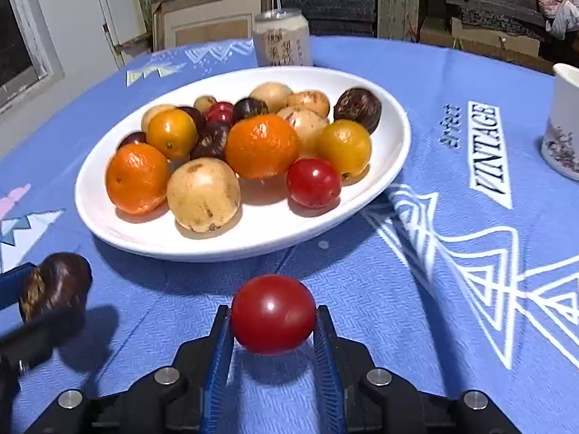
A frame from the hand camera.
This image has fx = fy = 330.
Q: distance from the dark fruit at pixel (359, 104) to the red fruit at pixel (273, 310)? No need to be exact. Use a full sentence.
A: From the dark fruit at pixel (359, 104) to the red fruit at pixel (273, 310) it is 185 millimeters.
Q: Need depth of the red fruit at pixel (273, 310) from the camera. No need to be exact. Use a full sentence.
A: The red fruit at pixel (273, 310) is at a depth of 110 millimeters.
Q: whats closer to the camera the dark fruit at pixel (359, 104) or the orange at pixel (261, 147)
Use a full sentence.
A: Comparing the dark fruit at pixel (359, 104) with the orange at pixel (261, 147), the nearer to the camera is the orange.
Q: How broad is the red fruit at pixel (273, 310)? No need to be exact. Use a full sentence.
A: Measured across, the red fruit at pixel (273, 310) comes to 30 millimeters.
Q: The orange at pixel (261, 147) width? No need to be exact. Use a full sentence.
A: The real-world width of the orange at pixel (261, 147) is close to 45 millimeters.
